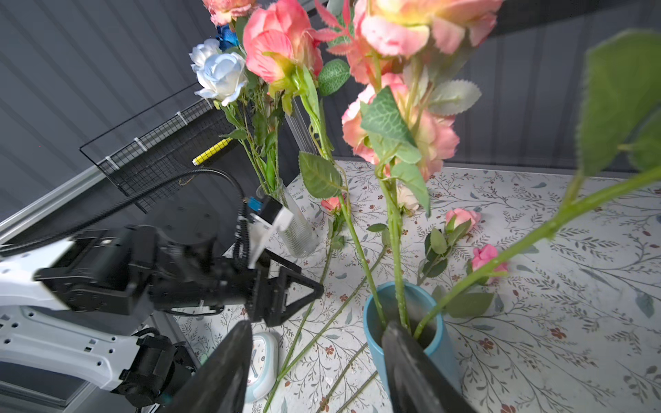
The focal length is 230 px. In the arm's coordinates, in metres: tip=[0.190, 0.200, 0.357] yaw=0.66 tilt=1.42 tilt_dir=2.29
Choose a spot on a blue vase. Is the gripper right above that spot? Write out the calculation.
Blue vase: at (375, 322)
Going straight down, the gripper lands: below the picture
Offset right in the picture ≈ 0.006 m
Offset up in the picture ≈ 0.074 m
Picture right, in the arm's axes = (cos(yaw), sin(yaw)) = (cos(0.66), sin(0.66)) = (0.790, 0.613)
Picture up, in the arm's axes = (-sin(yaw), cos(yaw)) = (-0.613, 0.790)
Move = offset right × picture right + offset up × picture up = 0.006 × (0.790, 0.613) + 0.074 × (-0.613, 0.790) = (-0.041, 0.062) m
Target = tip + move = (0.190, 0.200) + (-0.041, 0.062) = (0.149, 0.262) m
Distance to move = √((-0.041)² + 0.062²) = 0.074 m
Lined up (within 0.02 m)? 0.074 ≥ 0.02, so no
